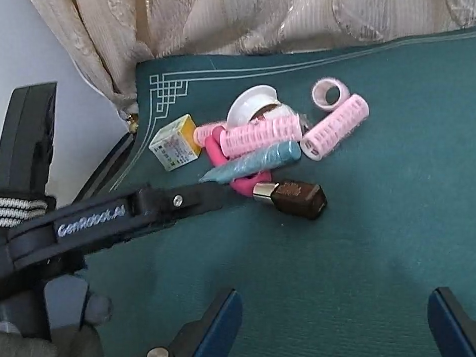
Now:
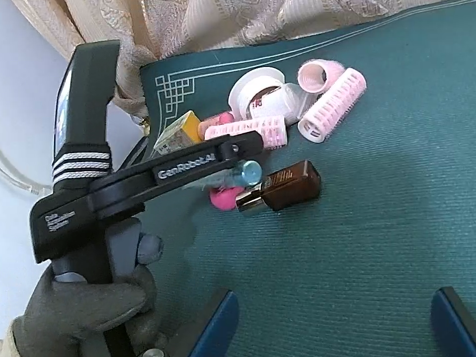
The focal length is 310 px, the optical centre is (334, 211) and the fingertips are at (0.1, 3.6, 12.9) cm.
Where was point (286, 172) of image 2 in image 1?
[293, 186]
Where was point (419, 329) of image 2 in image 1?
[415, 329]
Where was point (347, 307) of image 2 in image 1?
[351, 310]
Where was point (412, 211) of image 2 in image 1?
[406, 231]
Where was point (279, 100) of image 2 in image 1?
[281, 117]
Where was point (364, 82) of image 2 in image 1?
[366, 109]
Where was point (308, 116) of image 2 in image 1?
[309, 135]
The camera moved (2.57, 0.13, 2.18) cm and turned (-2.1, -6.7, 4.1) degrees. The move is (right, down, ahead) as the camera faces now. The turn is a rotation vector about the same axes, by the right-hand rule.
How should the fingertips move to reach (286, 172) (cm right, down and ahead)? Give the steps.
Same point in image 1: (293, 186)
Lens distortion: small
With the camera's turn undone = (293, 186) rotated by (2.1, 6.7, -4.1) degrees = (327, 176)
Shift in x = 327 - 286 = 41 px
Pixels from centre = 327 - 334 = -7 px
Depth = (focal length × move right - pixels from centre × move ahead) / shift = (310 × 2.57 - (-7) × 2.18) / 41 = (796.7 - (-15.26)) / 41 = 811.96 / 41 = 19.8 cm
Right of the camera = (x - centre x) × depth / focal length = (286 - 334) × 19.8 / 310 = -3.1 cm
Down from the camera = (y - centre y) × depth / focal length = (172 - 211) × 19.8 / 310 = -2.5 cm
Offset = (right, down, depth) - fingertips = (-3.1, -2.5, 19.8) - (0.1, 3.6, 12.9) = (-3.2, -6.1, 6.9) cm
Would the fingertips close on that exact spot? no
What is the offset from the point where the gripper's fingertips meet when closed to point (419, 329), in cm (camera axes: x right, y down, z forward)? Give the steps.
Same point in image 1: (415, 329)
Lens distortion: large, but it has little effect on this depth
With the camera's turn undone = (415, 329) rotated by (2.1, 6.7, -4.1) degrees = (462, 313)
Shift in x = 462 - 419 = 43 px
Pixels from centre = 462 - 334 = 128 px
Depth = (focal length × move right - pixels from centre × move ahead) / shift = (310 × 2.57 - 128 × 2.18) / 43 = (796.7 - 279.04) / 43 = 517.66 / 43 = 12.0 cm
Right of the camera ≈ 3.6 cm
Down from the camera ≈ 5.0 cm
Offset = (right, down, depth) - fingertips = (3.6, 5.0, 12.0) - (0.1, 3.6, 12.9) = (3.5, 1.4, -0.9) cm
Would the fingertips close on that exact spot? maybe
